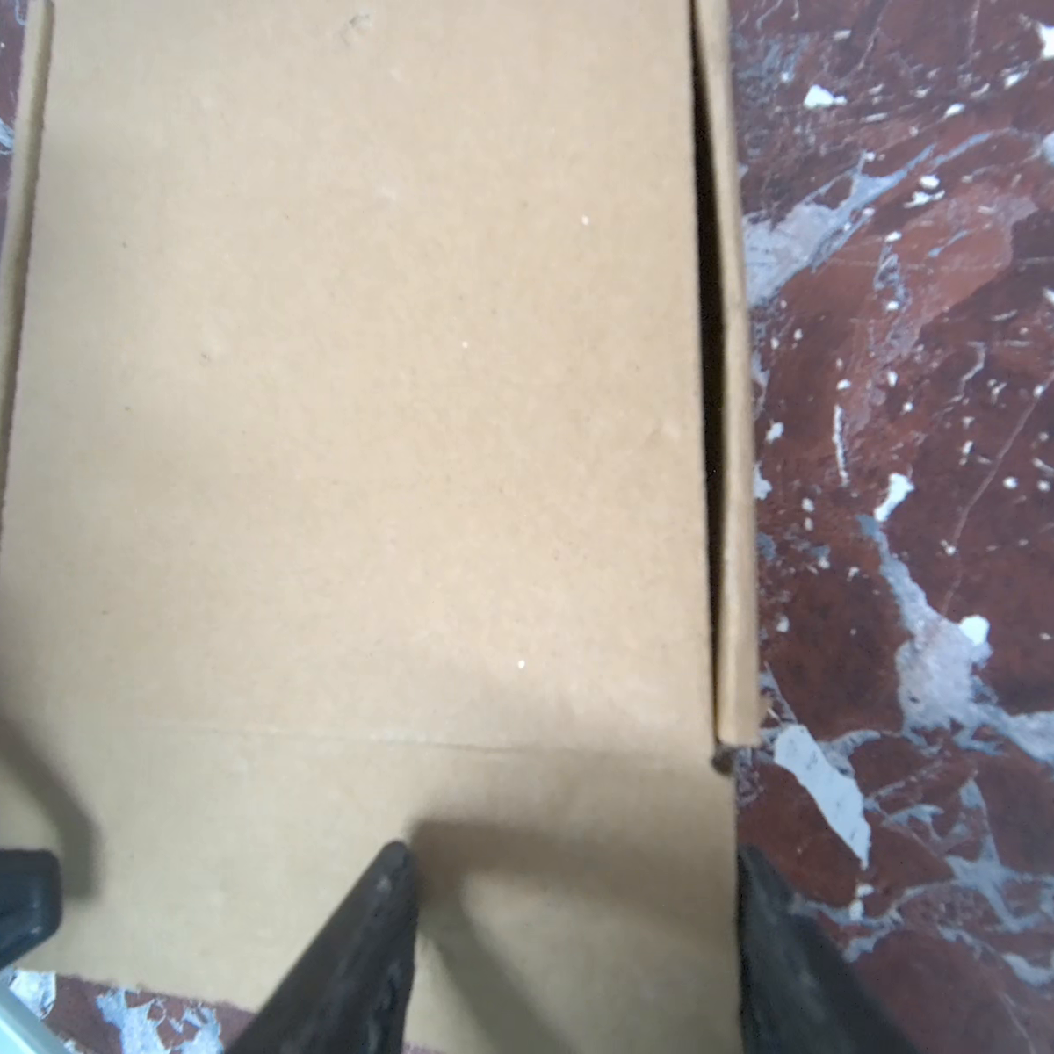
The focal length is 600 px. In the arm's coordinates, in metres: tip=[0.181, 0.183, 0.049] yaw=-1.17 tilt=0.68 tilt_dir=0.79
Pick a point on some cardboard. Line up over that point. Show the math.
Cardboard: at (341, 620)
Spot straight below the gripper: (555, 871)
Error right in the picture ≈ -0.033 m
Error up in the picture ≈ 0.037 m
Picture right, in the arm's axes = (cos(yaw), sin(yaw)) = (cos(-1.17), sin(-1.17)) = (0.390, -0.921)
Picture up, in the arm's axes = (-sin(yaw), cos(yaw)) = (0.921, 0.390)
Move = error right · picture right + error up · picture up = -0.033 · (0.390, -0.921) + 0.037 · (0.921, 0.390) = (0.021, 0.045) m
Goal = tip + move = (0.181, 0.183) + (0.021, 0.045) = (0.202, 0.228) m
Length of the move = √(0.021² + 0.045²) = 0.050 m
Lined up before moving (within 0.02 m)? 0.050 ≥ 0.02, so no
